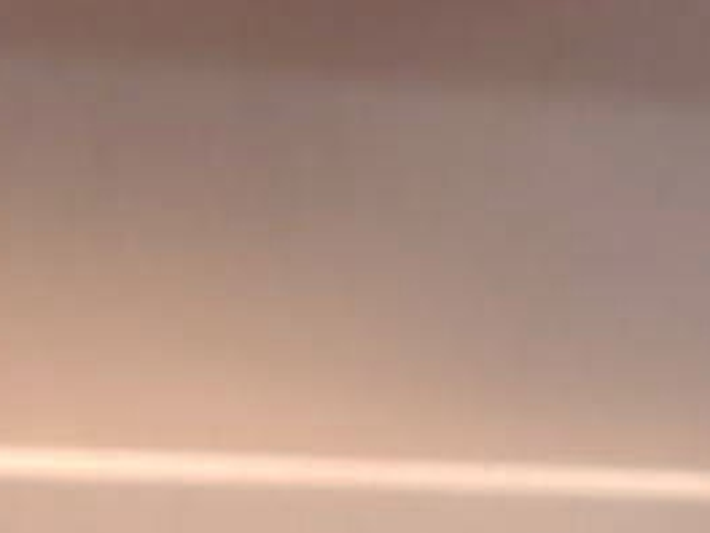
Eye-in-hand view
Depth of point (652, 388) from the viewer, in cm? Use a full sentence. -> Along the camera's viewing axis, point (652, 388) is 57.3 centimeters out.
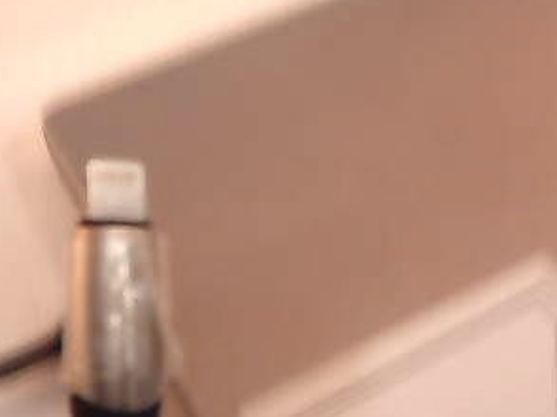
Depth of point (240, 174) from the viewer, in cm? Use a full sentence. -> Along the camera's viewing axis, point (240, 174) is 25.7 centimeters out.
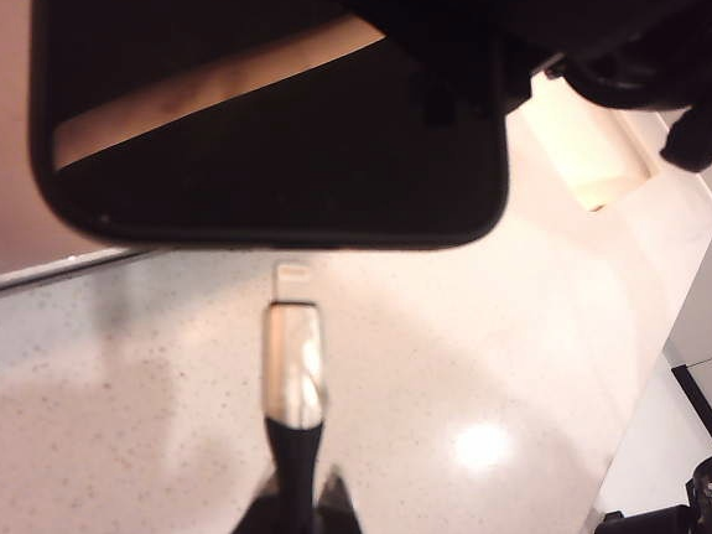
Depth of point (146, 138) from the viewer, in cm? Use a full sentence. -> Along the camera's viewing axis, point (146, 138) is 8.0 centimeters out.
